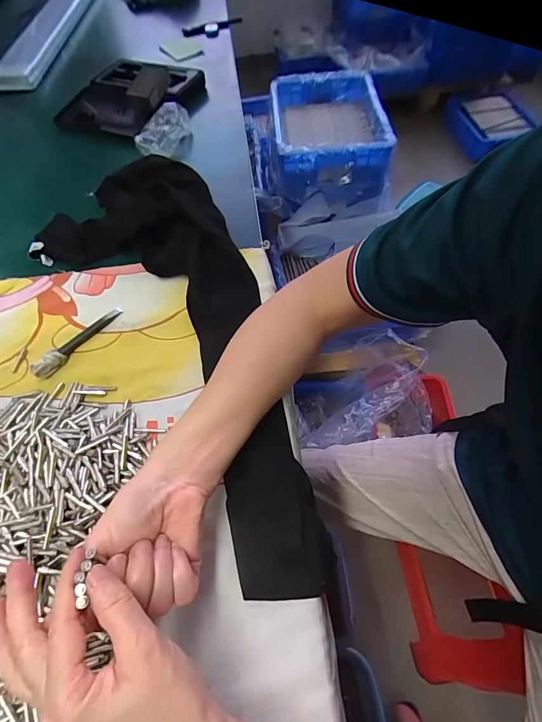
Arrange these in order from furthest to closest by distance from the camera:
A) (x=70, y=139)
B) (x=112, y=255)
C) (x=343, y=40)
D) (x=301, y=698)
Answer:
(x=343, y=40) → (x=70, y=139) → (x=112, y=255) → (x=301, y=698)

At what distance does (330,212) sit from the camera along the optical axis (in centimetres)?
103.7

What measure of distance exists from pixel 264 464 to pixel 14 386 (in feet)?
0.883

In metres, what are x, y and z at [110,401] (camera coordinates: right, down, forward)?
(-0.156, 0.040, 0.362)

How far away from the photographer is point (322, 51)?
1441mm

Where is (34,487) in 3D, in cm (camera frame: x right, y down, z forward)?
(-19.5, 10.5, 30.7)

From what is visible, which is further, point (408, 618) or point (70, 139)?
point (408, 618)

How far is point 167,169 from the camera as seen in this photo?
480 millimetres

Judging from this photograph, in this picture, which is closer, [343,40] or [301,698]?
[301,698]

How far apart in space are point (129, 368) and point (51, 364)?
0.078 meters

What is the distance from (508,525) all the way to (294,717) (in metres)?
0.295

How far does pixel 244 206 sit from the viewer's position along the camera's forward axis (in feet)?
1.785

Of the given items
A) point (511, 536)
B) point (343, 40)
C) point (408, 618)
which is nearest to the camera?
point (511, 536)

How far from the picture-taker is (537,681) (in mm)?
418

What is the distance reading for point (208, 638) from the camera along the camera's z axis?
25.6cm

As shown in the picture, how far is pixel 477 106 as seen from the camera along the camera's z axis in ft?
5.567

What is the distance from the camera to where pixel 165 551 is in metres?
0.240

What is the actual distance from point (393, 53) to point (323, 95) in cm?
77.5

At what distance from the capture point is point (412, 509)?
0.511 m

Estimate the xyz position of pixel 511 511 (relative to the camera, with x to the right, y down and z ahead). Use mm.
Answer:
(253, 158, 391)

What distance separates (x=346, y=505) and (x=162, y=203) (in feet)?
1.639

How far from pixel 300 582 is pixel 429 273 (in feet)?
0.772

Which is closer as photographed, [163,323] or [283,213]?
[163,323]
